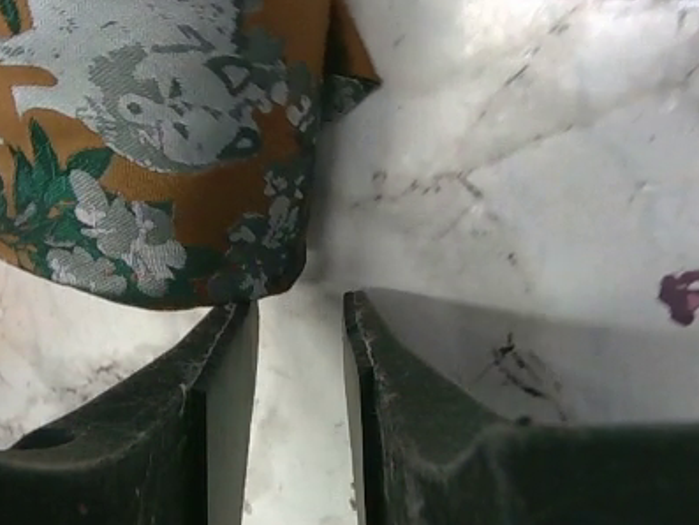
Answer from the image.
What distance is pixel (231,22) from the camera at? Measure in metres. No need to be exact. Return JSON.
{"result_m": 0.11}
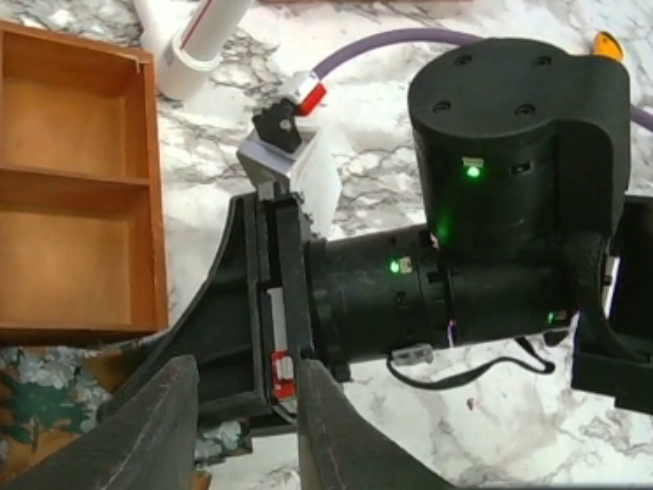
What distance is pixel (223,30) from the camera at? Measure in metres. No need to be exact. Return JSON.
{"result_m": 0.41}
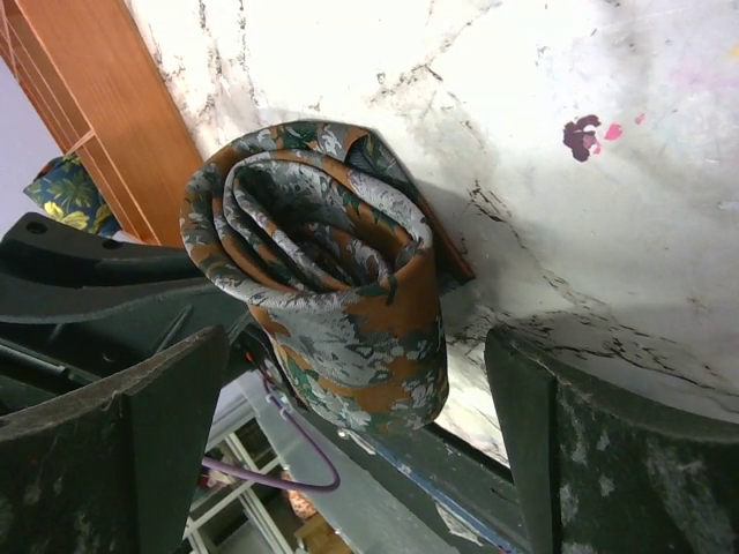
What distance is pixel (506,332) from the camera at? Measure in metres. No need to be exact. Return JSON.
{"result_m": 0.14}
